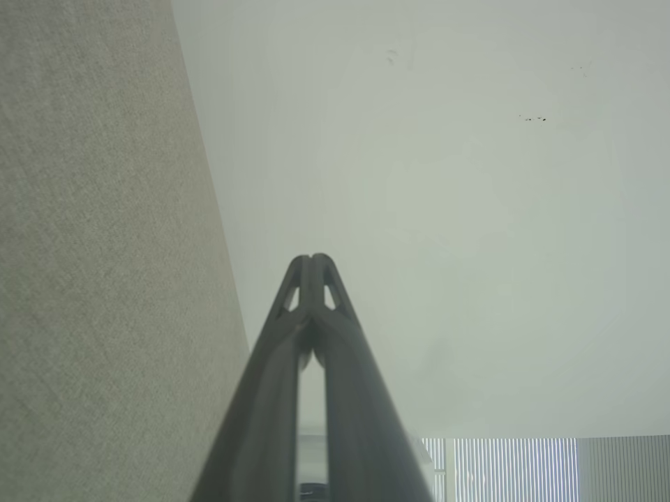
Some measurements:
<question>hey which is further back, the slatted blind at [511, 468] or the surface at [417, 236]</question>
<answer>The slatted blind at [511, 468]</answer>
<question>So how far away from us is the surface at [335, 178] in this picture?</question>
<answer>63.4 cm</answer>
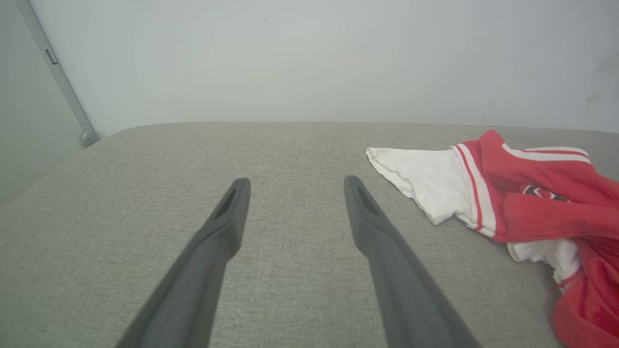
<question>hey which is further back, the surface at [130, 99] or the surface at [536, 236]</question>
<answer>The surface at [130, 99]</answer>
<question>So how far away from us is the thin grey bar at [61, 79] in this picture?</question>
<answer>58.2 cm</answer>
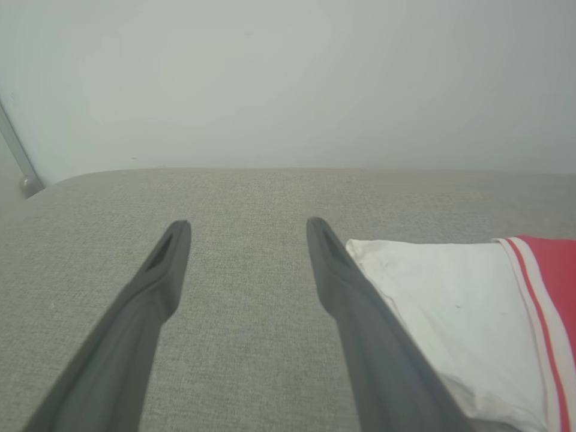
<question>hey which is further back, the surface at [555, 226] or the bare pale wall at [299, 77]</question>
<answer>The bare pale wall at [299, 77]</answer>
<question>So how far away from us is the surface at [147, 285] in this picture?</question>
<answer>7.7 cm</answer>
